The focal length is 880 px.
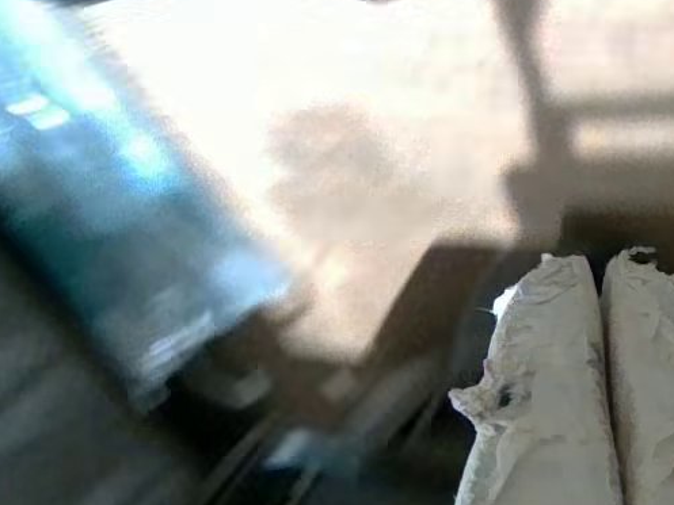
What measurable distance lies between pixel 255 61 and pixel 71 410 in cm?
33.2

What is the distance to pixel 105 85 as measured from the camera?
2.028 ft

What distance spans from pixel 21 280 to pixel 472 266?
0.335 m

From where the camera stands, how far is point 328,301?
694 millimetres

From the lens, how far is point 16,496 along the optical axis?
68.7cm

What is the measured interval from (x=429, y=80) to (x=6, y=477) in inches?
17.15

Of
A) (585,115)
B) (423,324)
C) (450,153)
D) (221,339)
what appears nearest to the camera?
(585,115)

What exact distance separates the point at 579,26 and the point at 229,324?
0.424 metres

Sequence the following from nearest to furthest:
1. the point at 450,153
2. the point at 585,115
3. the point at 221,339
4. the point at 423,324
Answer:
the point at 585,115, the point at 450,153, the point at 423,324, the point at 221,339

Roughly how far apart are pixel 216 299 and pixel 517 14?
1.249 ft

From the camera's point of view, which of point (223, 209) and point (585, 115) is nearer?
point (585, 115)

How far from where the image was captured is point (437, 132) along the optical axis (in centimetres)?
49.5

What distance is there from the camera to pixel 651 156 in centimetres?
41.9

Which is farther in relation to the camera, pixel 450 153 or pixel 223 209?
pixel 223 209

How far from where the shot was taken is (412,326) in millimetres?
654

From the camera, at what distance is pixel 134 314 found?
0.716 meters

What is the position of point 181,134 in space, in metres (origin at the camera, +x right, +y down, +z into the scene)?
(-0.101, -0.078, 0.641)

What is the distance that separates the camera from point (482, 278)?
56.4 centimetres

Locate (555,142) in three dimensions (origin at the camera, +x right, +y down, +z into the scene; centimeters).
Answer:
(11.3, -5.7, 45.1)

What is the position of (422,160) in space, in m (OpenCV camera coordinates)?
(0.051, -0.053, 0.519)

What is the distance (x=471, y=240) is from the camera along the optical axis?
54.6cm

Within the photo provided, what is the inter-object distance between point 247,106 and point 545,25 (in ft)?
0.747
